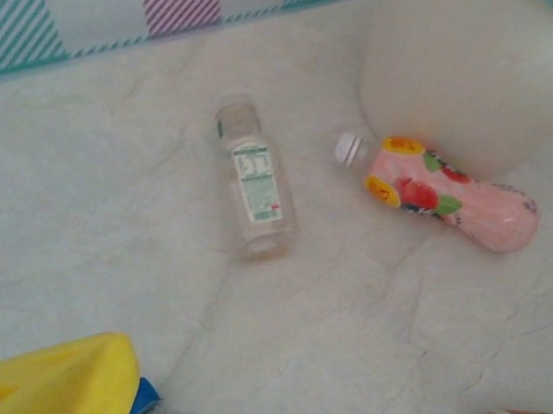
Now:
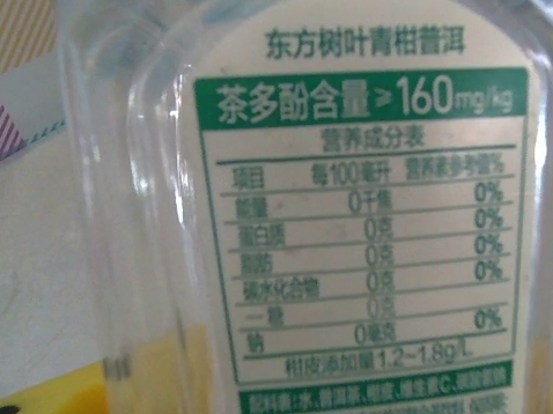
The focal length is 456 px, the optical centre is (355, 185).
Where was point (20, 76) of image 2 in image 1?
out of view
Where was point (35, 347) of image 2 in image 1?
[181, 199]
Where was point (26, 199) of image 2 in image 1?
[209, 69]
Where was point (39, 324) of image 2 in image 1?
[189, 181]
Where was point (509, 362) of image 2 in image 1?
moved
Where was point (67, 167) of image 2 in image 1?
[250, 54]
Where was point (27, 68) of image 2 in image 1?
out of view
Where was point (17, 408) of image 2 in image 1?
on the gripper
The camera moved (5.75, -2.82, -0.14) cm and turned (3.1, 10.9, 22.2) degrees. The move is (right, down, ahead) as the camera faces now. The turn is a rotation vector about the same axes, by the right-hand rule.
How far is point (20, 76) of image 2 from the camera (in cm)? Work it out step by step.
Match in image 1: out of view, so can't triangulate
Estimated depth ≈ 48.1 cm
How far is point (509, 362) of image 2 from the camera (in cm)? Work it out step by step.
Match in image 1: it moved, so can't triangulate
Estimated depth ≈ 6.6 cm
